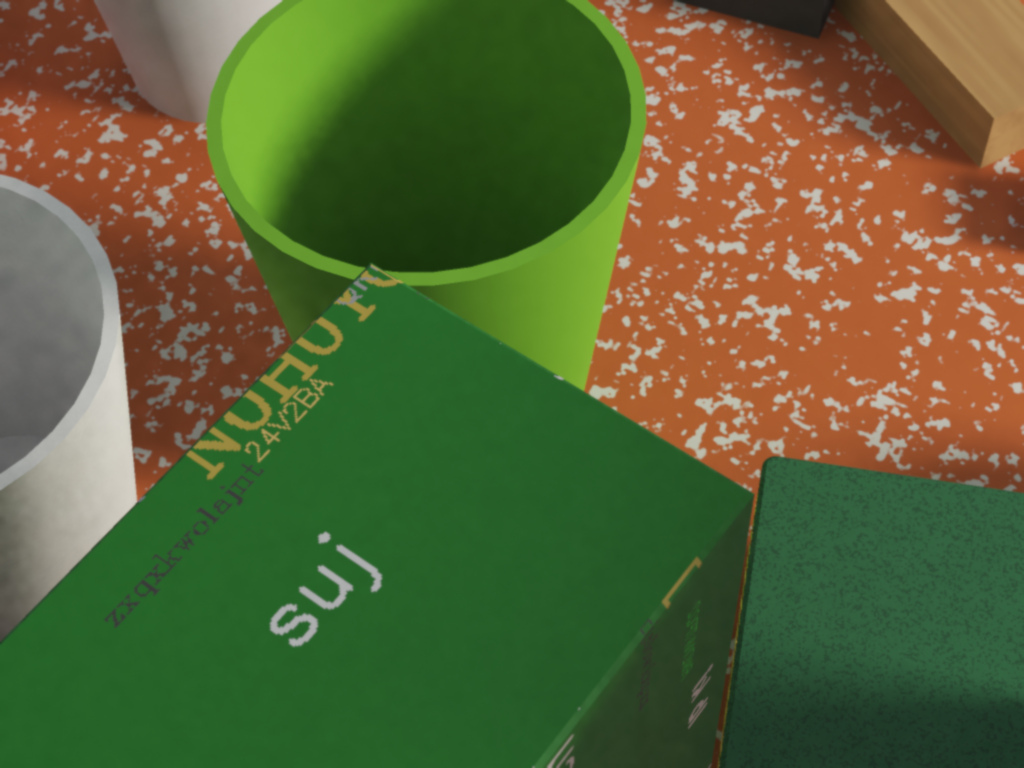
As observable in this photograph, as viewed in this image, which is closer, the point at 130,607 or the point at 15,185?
the point at 130,607

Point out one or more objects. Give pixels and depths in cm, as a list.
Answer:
- cup [436, 159]: 42.2 cm

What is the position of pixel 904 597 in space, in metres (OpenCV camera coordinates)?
(0.079, 0.043, 0.367)

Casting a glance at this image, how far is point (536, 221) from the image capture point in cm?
42.6

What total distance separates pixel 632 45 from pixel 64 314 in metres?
0.189

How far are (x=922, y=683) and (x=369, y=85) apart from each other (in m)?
0.173

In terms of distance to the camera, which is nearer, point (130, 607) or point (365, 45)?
point (130, 607)

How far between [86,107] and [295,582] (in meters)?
0.294

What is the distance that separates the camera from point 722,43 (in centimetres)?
50.8

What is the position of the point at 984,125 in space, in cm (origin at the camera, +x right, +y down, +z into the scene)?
(12.2, -6.7, 46.9)

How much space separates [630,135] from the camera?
1.157 ft

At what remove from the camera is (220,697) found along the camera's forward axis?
9.11 inches

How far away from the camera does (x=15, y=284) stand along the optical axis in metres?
0.399

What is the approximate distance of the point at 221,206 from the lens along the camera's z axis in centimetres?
48.1

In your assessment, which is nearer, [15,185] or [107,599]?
[107,599]

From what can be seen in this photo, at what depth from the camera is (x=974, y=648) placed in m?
0.360

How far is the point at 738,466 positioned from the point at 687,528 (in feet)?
0.628

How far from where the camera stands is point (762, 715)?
1.160ft
